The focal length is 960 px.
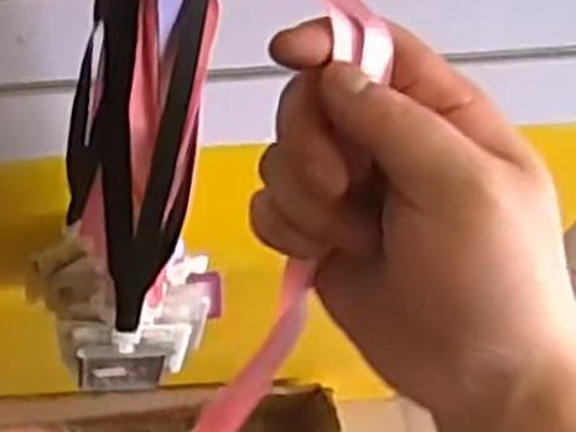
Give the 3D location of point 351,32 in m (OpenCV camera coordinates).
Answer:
(0.019, -0.058, 0.311)

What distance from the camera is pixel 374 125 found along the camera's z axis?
29.7 cm

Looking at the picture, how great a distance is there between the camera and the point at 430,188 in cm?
29.3

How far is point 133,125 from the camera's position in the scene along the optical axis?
0.46m

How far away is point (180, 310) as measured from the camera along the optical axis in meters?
0.72

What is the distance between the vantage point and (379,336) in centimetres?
33.3

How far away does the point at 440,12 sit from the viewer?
2.551ft

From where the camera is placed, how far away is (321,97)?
0.993ft

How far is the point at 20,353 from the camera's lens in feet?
4.13

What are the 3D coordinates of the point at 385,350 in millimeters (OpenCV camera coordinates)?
(29, 42, 333)

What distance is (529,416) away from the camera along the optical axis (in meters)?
0.31

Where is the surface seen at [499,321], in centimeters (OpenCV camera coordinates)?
(5.7, 2.9, 30.0)
